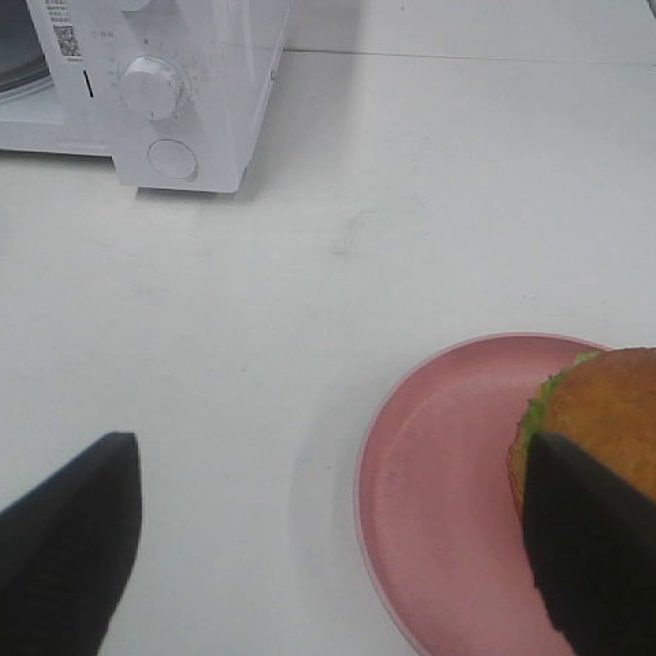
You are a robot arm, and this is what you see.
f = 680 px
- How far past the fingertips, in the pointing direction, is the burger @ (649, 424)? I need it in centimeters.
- 15.6 cm
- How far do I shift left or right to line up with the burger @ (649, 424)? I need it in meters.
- 0.140 m to the right
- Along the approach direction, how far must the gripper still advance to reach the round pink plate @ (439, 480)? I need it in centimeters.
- 21.4 cm
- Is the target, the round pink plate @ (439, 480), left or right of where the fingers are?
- right
